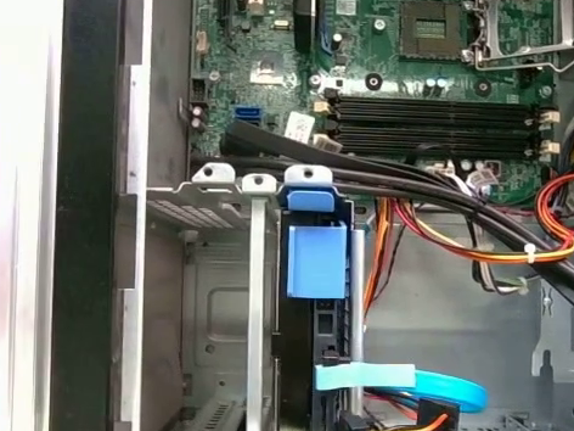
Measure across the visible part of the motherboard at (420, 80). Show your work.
Real size ≈ 24.4 cm
Edge pixels: (192, 72), (553, 86)
Size in pixels = √((553 − 192)² + (86 − 72)²) = 361 px
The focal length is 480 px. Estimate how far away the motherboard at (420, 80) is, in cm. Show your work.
Depth = focal length × real size / size in pixels = 480 × 24.4 / 361 = 32.4 cm
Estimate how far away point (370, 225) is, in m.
0.267
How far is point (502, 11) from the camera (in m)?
0.326
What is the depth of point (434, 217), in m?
0.336
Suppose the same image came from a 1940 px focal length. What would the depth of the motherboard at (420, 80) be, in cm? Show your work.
Depth = focal length × real size / size in pixels = 1940 × 24.4 / 361 = 131.1 cm
